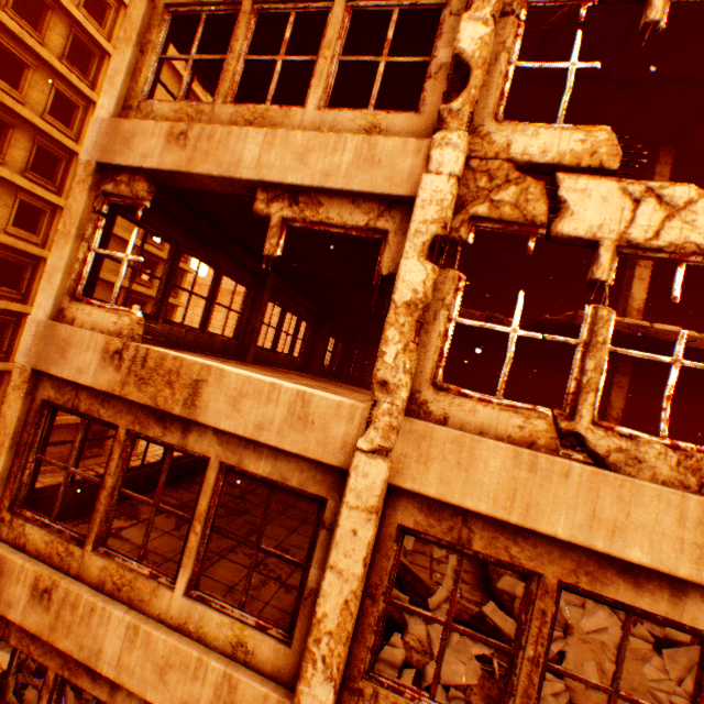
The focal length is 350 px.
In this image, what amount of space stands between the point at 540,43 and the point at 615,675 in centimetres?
1123

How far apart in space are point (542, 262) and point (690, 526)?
10.8 metres

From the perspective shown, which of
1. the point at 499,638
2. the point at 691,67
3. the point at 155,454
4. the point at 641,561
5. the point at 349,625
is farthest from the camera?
the point at 155,454

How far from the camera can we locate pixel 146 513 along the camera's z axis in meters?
6.44

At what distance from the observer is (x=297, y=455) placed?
12.8ft

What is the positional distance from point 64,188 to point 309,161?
22.2 meters

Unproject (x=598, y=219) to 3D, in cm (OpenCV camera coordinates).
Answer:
(246, -132, 351)

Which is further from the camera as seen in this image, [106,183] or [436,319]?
[106,183]

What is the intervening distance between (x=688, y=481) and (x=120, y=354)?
6.13 metres

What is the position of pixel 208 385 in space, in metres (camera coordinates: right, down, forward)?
(-1.69, 0.39, 4.13)

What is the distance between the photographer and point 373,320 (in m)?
13.9

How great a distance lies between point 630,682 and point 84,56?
3245 cm

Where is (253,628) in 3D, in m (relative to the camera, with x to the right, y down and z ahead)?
(-1.06, 2.98, 3.79)

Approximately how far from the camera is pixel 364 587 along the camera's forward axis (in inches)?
141

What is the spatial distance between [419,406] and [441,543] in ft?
4.50

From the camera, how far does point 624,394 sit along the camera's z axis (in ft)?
30.7

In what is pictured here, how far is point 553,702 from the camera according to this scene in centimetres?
399

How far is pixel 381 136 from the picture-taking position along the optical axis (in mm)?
4031

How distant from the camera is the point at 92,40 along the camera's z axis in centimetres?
1881

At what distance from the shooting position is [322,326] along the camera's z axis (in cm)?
1448

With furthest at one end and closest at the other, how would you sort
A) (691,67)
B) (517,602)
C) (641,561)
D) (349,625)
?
(691,67) > (517,602) > (349,625) > (641,561)

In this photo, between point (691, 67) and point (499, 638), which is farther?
point (691, 67)

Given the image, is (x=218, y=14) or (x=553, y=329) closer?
(x=218, y=14)
